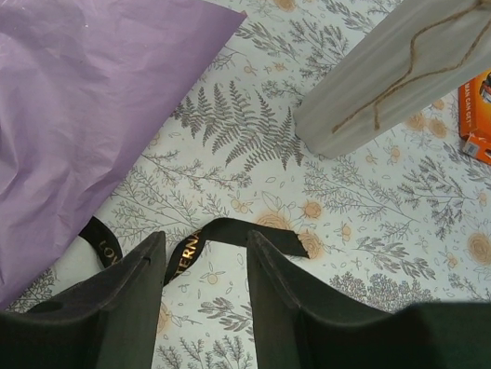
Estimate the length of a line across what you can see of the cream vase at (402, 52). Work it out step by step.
True size ~ 7.5 cm
Edges: (383, 20), (432, 101)
Size in pixels = sqrt((432 - 383)**2 + (101 - 20)**2) = 95 px
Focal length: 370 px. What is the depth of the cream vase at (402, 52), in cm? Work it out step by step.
Distance from the camera = focal length * true size / size in pixels = 370 * 7.5 / 95 = 29.2 cm
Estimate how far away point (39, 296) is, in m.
0.294
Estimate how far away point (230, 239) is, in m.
0.352
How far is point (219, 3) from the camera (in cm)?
43.1
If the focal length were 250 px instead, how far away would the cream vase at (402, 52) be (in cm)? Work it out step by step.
Distance from the camera = focal length * true size / size in pixels = 250 * 7.5 / 95 = 19.7 cm
